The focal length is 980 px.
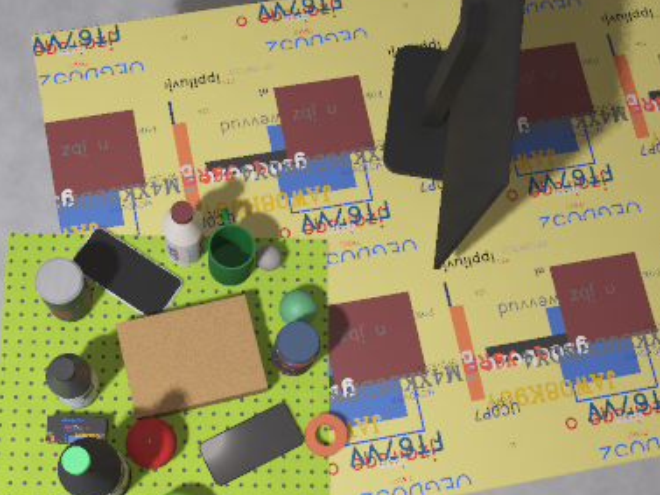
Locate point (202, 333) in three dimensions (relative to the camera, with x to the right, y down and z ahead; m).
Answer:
(-0.182, 0.122, 1.388)

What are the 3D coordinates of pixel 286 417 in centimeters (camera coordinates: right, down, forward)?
(-6.3, 24.5, 140.5)

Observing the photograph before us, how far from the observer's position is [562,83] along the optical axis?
1.621 metres

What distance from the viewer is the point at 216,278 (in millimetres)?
1449

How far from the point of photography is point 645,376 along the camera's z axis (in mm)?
1493

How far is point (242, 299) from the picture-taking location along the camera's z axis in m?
1.409

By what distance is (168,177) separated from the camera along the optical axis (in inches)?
59.08

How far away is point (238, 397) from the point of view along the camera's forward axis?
4.606ft

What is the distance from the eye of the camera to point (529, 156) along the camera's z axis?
62.10 inches

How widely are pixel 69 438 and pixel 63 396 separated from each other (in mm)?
98

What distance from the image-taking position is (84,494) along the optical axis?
1160 millimetres

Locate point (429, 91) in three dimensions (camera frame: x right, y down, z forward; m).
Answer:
(0.152, -0.238, 1.539)

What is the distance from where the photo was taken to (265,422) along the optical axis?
4.590 ft
